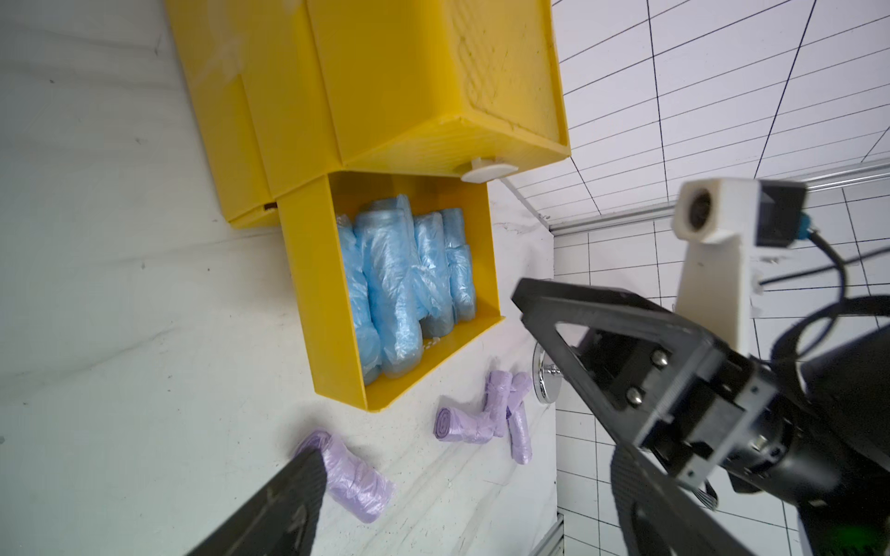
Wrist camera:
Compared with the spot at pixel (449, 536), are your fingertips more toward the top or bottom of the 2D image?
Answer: top
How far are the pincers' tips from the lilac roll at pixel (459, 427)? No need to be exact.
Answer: ~35 centimetres
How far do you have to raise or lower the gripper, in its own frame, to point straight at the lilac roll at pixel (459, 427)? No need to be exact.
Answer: down: 27 centimetres
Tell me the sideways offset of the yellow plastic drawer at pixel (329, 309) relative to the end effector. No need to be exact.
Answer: left: 8 centimetres
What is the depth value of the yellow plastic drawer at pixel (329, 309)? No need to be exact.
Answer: ~19 centimetres
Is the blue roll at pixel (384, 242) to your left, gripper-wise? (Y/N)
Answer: Y
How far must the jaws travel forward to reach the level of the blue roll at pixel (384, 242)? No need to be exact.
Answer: ~14 centimetres
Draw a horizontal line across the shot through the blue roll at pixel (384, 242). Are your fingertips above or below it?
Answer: below
